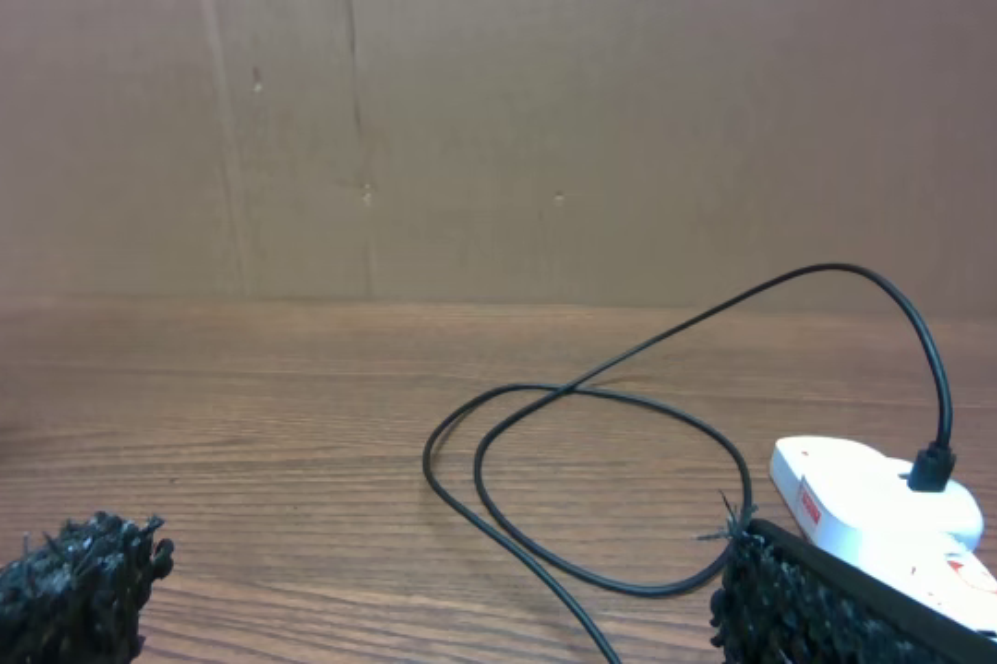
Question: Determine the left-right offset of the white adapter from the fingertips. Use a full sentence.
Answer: The side offset from the fingertips to the white adapter works out to 20.5 cm to the right.

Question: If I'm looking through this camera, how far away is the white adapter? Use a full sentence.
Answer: The picture puts the white adapter at a depth of 26.6 cm.

